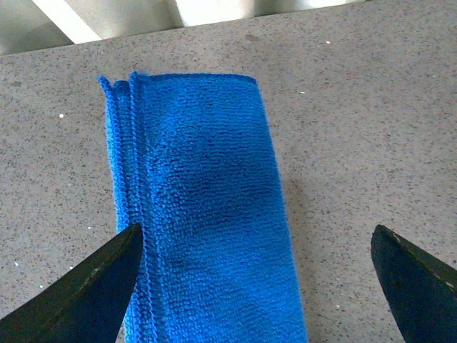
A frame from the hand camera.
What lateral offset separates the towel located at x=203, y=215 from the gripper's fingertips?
2.0 cm left

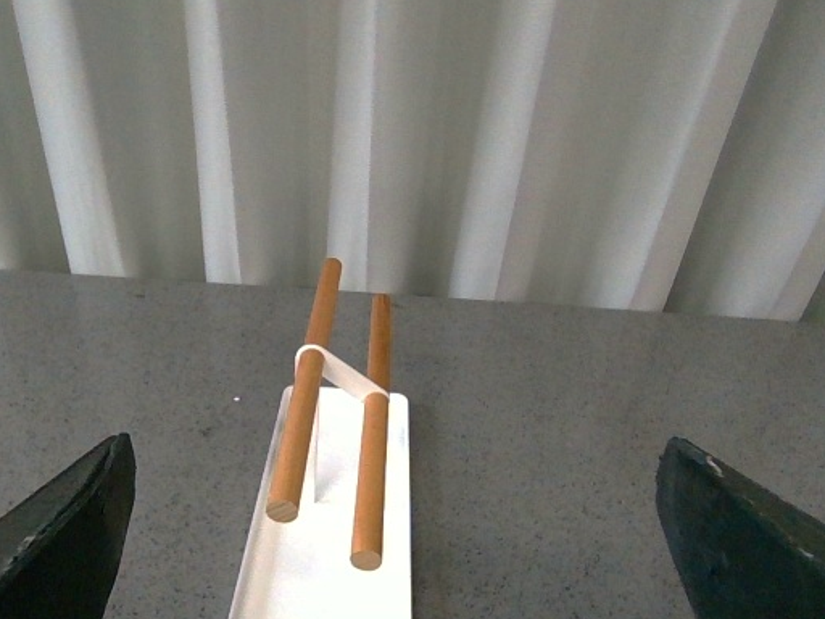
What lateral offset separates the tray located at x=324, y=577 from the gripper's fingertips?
1.3 cm left

